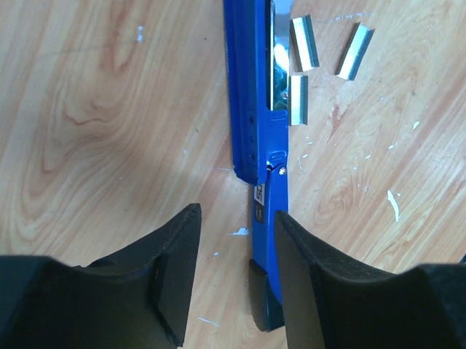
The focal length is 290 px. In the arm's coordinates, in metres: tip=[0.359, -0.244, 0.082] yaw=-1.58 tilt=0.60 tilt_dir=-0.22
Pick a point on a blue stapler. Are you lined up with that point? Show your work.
Blue stapler: at (256, 23)
Spot straight below the gripper: (224, 175)
Error right in the picture ~ 0.013 m
Error up in the picture ~ 0.098 m
Picture right, in the arm's axes = (cos(yaw), sin(yaw)) = (cos(-1.58), sin(-1.58)) = (-0.009, -1.000)
Picture up, in the arm's axes = (-sin(yaw), cos(yaw)) = (1.000, -0.009)
Move = error right * picture right + error up * picture up = 0.013 * (-0.009, -1.000) + 0.098 * (1.000, -0.009) = (0.098, -0.014) m
Target = tip + move = (0.359, -0.244) + (0.098, -0.014) = (0.457, -0.258) m
Distance to move = sqrt(0.098**2 + (-0.014)**2) = 0.099 m
Lined up (within 0.02 m)? 0.099 >= 0.02, so no
